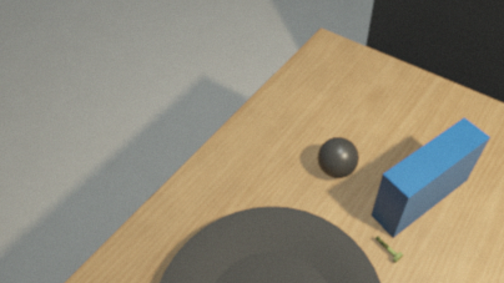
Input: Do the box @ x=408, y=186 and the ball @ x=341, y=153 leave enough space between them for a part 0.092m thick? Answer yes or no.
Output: no
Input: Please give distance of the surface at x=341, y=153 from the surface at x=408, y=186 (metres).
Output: ~0.112m
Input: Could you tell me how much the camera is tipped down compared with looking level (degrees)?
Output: ~51 degrees
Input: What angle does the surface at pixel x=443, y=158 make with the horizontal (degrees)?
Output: ~0 degrees
